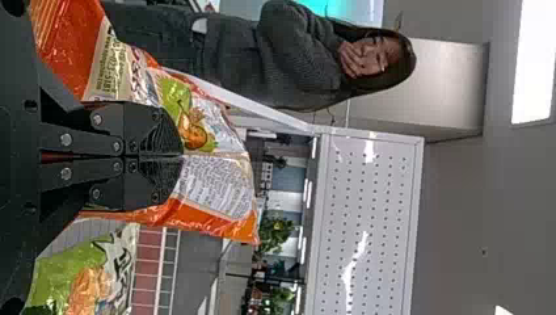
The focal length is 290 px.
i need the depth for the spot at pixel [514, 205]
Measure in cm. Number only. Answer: 187.3
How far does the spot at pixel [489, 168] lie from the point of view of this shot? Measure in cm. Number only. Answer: 210.9
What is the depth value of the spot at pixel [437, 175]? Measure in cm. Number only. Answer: 272.3
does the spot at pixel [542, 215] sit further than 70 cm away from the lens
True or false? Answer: True
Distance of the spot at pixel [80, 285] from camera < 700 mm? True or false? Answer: True
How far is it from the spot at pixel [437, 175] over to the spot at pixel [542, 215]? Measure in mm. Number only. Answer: 1047
